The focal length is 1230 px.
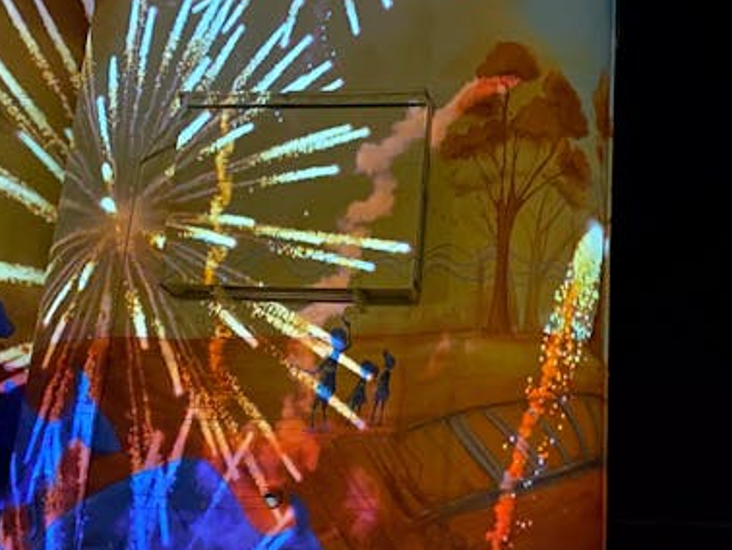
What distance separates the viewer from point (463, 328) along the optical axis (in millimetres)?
12680

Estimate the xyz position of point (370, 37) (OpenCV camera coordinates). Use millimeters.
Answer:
(54, -2693, 13960)

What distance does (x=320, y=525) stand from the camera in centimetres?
1230

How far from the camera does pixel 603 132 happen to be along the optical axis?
1381 centimetres

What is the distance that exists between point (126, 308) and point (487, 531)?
4.64 metres

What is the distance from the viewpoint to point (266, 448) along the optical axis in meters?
12.7

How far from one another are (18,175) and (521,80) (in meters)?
6.61

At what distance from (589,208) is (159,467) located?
535 centimetres

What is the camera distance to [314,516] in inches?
486

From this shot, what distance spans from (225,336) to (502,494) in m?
3.40

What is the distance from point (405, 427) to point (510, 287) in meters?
1.82

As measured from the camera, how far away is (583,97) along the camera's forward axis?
538 inches

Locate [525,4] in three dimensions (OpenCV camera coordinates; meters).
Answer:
(1.79, -3.02, 13.79)

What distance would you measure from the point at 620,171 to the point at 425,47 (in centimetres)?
526

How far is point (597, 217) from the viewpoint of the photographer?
13.4 meters

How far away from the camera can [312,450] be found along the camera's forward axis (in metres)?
12.6

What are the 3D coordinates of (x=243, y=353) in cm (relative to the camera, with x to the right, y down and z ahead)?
(-131, 84, 1306)

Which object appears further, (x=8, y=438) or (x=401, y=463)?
(x=8, y=438)

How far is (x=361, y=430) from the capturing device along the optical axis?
12532 millimetres
